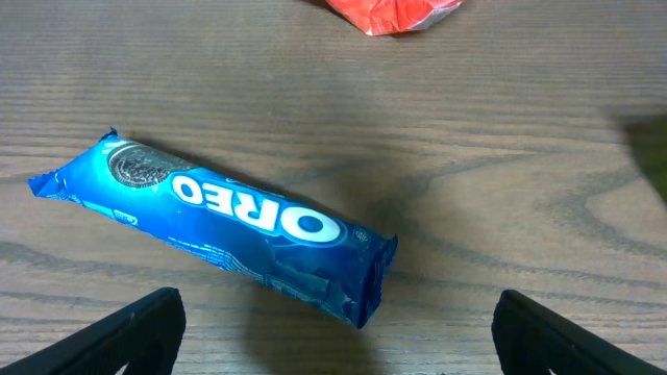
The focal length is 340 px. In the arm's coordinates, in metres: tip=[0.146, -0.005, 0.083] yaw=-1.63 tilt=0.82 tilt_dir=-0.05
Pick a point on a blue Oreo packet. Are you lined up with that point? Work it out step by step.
Blue Oreo packet: at (314, 255)
Where the gripper would land, going straight down: (334, 310)
Offset right in the picture ≈ -0.009 m
Offset up in the picture ≈ 0.024 m
Picture right, in the arm's axes = (cos(yaw), sin(yaw)) = (cos(-1.63), sin(-1.63)) = (-0.059, -0.998)
Picture up, in the arm's axes = (-sin(yaw), cos(yaw)) = (0.998, -0.059)
Move = offset right · picture right + offset up · picture up = -0.009 · (-0.059, -0.998) + 0.024 · (0.998, -0.059) = (0.024, 0.008) m
Target = tip + move = (0.146, -0.005) + (0.024, 0.008) = (0.170, 0.003) m
Length of the move = √(0.024² + 0.008²) = 0.025 m
Lined up (within 0.02 m)? 0.025 ≥ 0.02, so no
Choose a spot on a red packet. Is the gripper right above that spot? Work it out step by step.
Red packet: at (383, 17)
Where the gripper would land, going straight down: (334, 310)
Offset right in the picture ≈ 0.033 m
Offset up in the picture ≈ 0.195 m
Picture right, in the arm's axes = (cos(yaw), sin(yaw)) = (cos(-1.63), sin(-1.63)) = (-0.059, -0.998)
Picture up, in the arm's axes = (-sin(yaw), cos(yaw)) = (0.998, -0.059)
Move = offset right · picture right + offset up · picture up = 0.033 · (-0.059, -0.998) + 0.195 · (0.998, -0.059) = (0.193, -0.044) m
Target = tip + move = (0.146, -0.005) + (0.193, -0.044) = (0.339, -0.049) m
Length of the move = √(0.193² + (-0.044)²) = 0.198 m
Lined up (within 0.02 m)? 0.198 ≥ 0.02, so no
